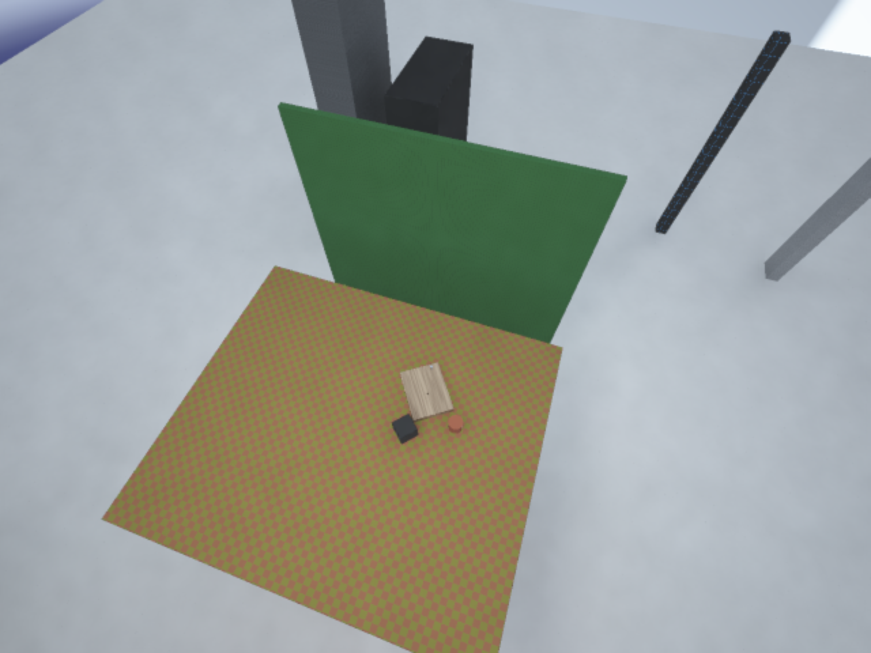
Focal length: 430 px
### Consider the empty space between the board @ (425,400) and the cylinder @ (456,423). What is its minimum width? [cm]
2 centimetres

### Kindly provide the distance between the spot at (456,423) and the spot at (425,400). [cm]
10 centimetres

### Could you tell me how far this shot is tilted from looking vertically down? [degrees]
31 degrees

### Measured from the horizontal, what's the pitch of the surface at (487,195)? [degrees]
90 degrees

